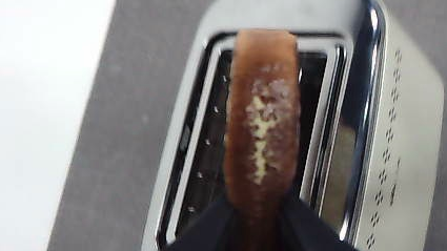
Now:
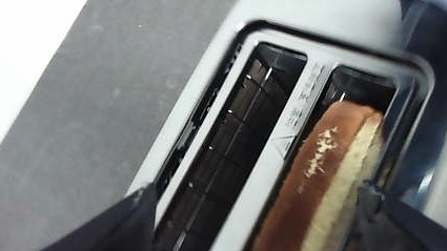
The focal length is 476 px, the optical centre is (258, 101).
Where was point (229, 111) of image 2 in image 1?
[216, 110]
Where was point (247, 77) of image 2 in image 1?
[224, 78]
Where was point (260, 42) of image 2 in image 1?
[222, 50]
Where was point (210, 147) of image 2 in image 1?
[207, 142]
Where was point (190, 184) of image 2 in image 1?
[200, 174]
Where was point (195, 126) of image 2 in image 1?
[190, 129]
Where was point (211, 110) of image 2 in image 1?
[198, 113]
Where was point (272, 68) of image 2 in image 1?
hidden
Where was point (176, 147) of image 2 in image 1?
[179, 149]
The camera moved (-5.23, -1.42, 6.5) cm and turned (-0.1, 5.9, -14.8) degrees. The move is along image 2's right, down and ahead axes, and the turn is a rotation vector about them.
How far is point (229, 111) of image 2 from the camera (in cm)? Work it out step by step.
In image 1: (216, 110)
Lens distortion: small
Corrected for the turn = (216, 110) rotated by (0.1, -5.9, 14.8) degrees = (166, 92)
Disparity in x = 166 - 229 = -63 px
Pixels from centre = 166 - 258 = -92 px
Depth = (focal length * move right - pixels from centre * move ahead) / disparity = (476 * (-5.23) - (-92) * 6.5) / (-63) = (-2489.48 - (-598)) / (-63) = -1891.48 / (-63) = 30.0 cm
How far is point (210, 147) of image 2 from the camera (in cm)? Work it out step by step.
In image 1: (207, 142)
Lens distortion: small
Corrected for the turn = (207, 142) rotated by (0.1, -5.9, 14.8) degrees = (148, 121)
Disparity in x = 148 - 210 = -62 px
Pixels from centre = 148 - 258 = -110 px
Depth = (focal length * move right - pixels from centre * move ahead) / disparity = (476 * (-5.23) - (-110) * 6.5) / (-62) = (-2489.48 - (-715)) / (-62) = -1774.48 / (-62) = 28.6 cm
